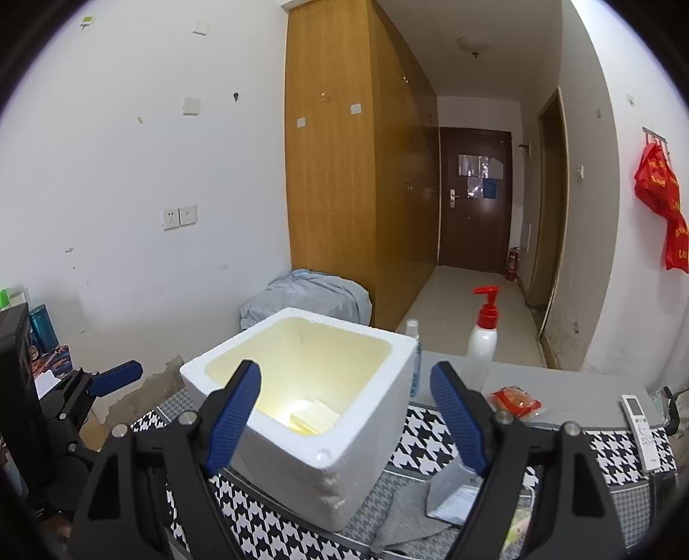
Depth to point (355, 235), please. Give it in metres. 1.45
Say the depth of point (256, 287). Give it in metres. 1.47
which of point (494, 232) and point (418, 281) does the camera see from farther away point (494, 232)
Who's closer to the camera, point (394, 143) or point (288, 476)? point (288, 476)
Tell me how far it is between point (256, 287) and point (494, 232). Give it in metres. 3.20
What distance is there between point (288, 476) and point (345, 519), in metres? 0.09
Need depth of point (345, 519) from the camera. Give it in metres. 0.19
